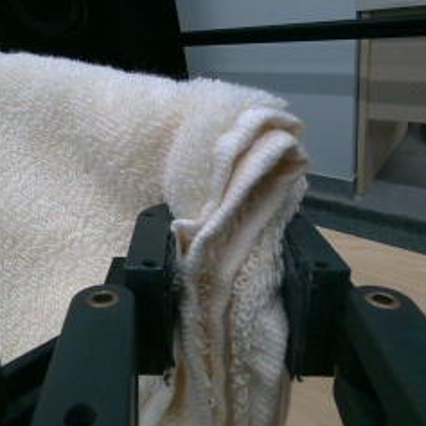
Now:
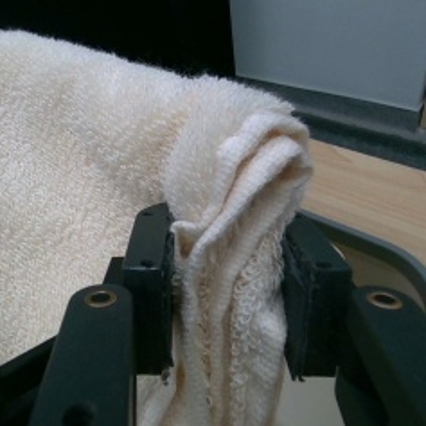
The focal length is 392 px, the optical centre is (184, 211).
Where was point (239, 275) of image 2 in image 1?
moved
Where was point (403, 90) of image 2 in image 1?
[338, 164]
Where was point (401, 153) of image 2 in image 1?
[341, 216]
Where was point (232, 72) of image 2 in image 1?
hidden
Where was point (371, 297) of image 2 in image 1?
on the gripper
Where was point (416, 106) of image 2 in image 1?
[350, 177]
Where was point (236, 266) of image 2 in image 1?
moved
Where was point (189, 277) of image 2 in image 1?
moved
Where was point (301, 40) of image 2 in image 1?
hidden
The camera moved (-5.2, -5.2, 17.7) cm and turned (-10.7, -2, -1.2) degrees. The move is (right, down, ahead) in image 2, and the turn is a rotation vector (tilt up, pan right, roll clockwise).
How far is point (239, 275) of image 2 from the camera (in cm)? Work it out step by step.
Same point in image 1: it moved, so can't triangulate
Depth ~ 8.5 cm
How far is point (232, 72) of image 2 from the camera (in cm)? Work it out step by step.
Same point in image 1: hidden, so can't triangulate
Depth ~ 147.7 cm
